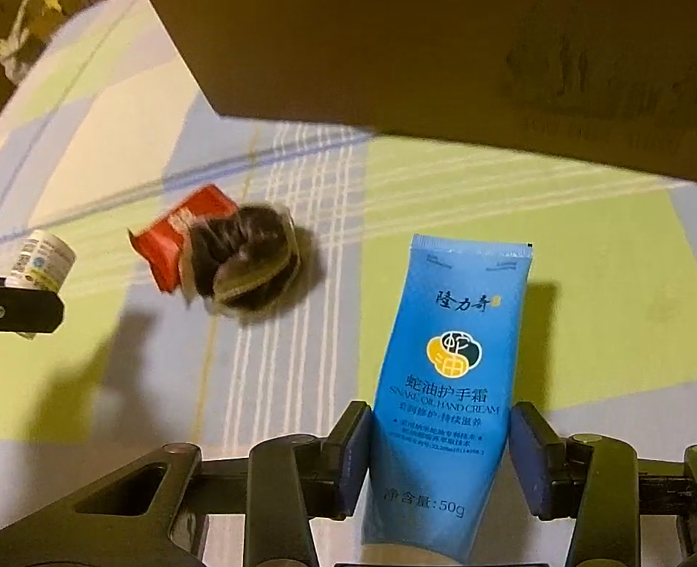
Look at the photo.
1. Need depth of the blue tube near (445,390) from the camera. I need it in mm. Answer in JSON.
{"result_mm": 146}
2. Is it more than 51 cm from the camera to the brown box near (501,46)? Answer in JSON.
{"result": false}
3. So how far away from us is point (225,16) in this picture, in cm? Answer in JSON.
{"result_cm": 27.5}
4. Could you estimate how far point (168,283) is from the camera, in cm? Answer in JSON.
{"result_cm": 27.2}
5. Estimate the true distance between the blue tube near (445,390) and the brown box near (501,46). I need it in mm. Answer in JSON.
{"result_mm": 151}
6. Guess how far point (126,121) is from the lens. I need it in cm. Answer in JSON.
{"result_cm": 42.3}
